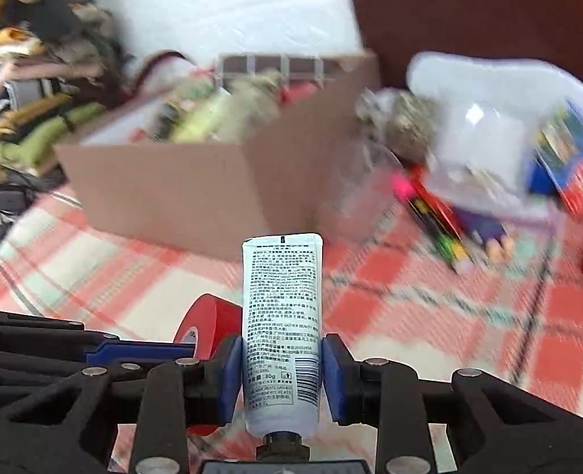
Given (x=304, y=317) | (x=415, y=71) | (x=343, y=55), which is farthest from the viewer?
(x=343, y=55)

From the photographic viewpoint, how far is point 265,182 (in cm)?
31.5

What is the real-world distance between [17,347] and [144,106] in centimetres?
45.6

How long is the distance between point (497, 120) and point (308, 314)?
0.285m

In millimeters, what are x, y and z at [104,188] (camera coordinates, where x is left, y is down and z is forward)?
(201, -52, 428)

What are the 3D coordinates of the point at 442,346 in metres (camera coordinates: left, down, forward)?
(-0.095, 0.068, 0.250)

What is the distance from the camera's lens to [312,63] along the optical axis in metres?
0.469

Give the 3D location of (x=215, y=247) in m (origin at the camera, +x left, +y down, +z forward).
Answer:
(0.068, 0.010, 0.377)

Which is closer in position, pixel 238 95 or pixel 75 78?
pixel 238 95

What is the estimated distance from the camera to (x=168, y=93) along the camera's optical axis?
1.894 ft

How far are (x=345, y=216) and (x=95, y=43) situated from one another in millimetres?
598

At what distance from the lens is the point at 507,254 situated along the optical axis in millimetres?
296

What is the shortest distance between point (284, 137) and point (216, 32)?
363 mm

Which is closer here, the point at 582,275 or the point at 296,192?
the point at 582,275

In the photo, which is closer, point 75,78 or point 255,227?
point 255,227

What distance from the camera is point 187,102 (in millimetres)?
500

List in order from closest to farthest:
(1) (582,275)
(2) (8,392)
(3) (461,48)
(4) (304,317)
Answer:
1. (2) (8,392)
2. (4) (304,317)
3. (1) (582,275)
4. (3) (461,48)

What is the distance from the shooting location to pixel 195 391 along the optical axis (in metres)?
0.096

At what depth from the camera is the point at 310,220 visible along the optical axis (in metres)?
0.372

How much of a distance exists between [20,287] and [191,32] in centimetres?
45.5

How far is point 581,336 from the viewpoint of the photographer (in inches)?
8.68

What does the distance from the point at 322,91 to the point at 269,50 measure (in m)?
0.238

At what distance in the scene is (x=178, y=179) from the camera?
0.345m
